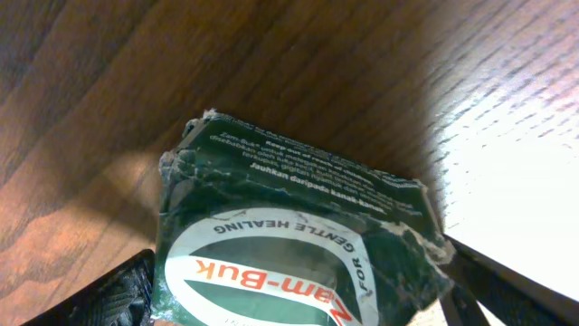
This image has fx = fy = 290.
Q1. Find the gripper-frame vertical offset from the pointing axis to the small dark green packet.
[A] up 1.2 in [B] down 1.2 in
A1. A

